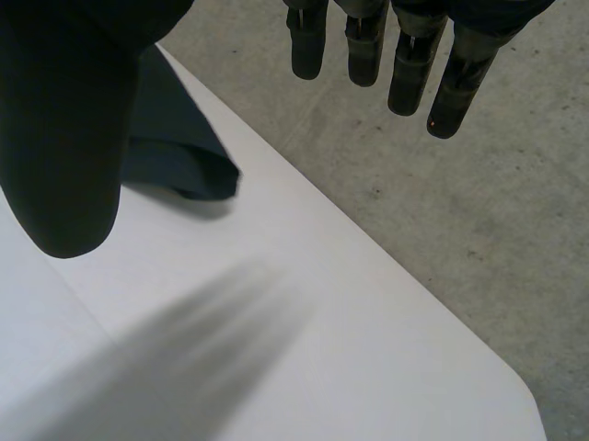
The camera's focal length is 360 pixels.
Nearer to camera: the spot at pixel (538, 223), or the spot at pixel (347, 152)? The spot at pixel (538, 223).
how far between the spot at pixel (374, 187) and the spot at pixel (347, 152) 0.086m.
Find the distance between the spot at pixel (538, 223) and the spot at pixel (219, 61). 0.695m.
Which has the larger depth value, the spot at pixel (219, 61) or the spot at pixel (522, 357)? The spot at pixel (219, 61).
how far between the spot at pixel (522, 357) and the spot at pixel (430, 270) 0.220m.
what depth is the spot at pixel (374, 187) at 0.702m.
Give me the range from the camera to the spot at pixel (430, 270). 0.689m.
